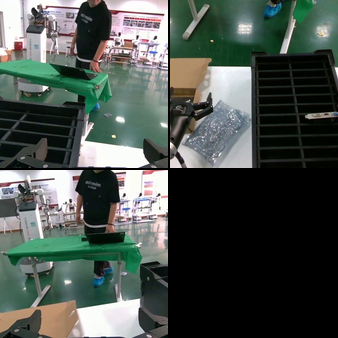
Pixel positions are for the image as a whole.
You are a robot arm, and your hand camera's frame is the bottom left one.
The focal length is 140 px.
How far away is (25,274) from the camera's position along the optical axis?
2583mm

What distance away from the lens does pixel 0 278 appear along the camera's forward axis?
2.502m

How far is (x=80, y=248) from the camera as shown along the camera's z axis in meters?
1.209

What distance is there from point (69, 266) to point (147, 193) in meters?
5.507

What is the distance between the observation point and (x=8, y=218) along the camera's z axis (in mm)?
6188

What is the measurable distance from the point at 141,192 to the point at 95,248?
6.152 m

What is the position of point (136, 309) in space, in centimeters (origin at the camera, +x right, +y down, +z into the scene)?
(17.9, 19.0, 47.5)

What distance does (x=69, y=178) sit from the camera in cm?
595.7

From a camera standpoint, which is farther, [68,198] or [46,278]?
[68,198]

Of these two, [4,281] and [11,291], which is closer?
[11,291]

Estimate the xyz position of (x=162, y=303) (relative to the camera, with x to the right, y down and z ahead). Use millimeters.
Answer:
(193, 121, 342)

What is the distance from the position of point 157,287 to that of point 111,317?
18.2 cm

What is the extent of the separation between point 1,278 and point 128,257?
7.736 feet

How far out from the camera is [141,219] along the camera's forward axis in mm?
6457

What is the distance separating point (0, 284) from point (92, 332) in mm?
2399

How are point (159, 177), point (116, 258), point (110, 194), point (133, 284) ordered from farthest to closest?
1. point (159, 177)
2. point (133, 284)
3. point (116, 258)
4. point (110, 194)

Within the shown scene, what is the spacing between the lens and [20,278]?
2.446 m

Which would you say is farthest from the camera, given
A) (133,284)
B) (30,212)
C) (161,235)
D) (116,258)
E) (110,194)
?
(161,235)

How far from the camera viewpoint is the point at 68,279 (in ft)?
7.346

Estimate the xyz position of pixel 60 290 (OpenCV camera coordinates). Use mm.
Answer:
(-347, 523, 1973)

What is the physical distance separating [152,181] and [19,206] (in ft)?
19.416

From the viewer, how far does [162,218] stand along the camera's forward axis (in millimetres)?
6865
